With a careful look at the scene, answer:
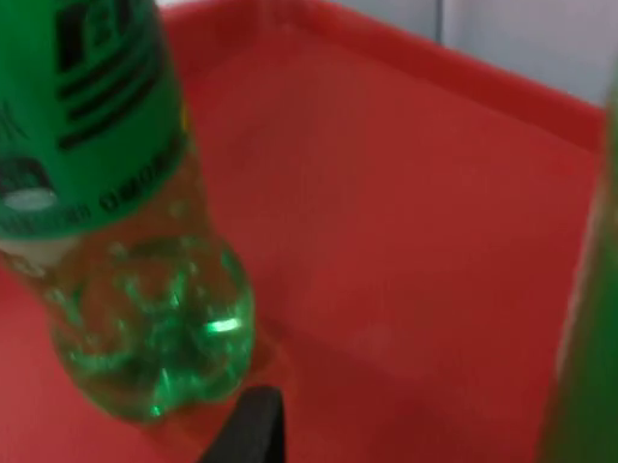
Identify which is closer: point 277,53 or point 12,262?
point 12,262

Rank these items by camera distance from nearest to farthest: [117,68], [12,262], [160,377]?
1. [117,68]
2. [12,262]
3. [160,377]

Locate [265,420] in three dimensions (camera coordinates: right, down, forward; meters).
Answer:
(-0.006, 0.026, 0.100)

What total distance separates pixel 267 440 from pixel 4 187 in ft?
0.259

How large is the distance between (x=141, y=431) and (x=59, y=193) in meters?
0.114

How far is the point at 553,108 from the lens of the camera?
0.296m

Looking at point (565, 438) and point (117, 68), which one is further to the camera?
point (565, 438)

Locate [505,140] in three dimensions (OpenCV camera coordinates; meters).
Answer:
(0.081, -0.037, 0.300)

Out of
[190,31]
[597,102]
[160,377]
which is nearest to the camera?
[160,377]

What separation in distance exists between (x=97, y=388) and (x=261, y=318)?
0.065m

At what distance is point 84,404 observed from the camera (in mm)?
241

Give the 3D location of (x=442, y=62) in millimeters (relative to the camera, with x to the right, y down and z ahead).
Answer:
(58, -74, 319)

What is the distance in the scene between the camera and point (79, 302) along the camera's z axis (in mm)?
174

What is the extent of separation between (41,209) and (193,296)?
5.4cm

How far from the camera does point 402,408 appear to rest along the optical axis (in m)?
0.230

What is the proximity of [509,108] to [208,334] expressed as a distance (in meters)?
0.171

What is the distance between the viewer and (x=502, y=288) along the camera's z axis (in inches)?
10.06

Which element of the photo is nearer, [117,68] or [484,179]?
[117,68]

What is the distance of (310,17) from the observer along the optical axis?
348mm

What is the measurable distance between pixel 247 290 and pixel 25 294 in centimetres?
10.0

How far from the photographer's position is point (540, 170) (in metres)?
0.288

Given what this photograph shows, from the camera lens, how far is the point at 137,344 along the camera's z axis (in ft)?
0.630

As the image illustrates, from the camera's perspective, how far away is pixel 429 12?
1.035ft
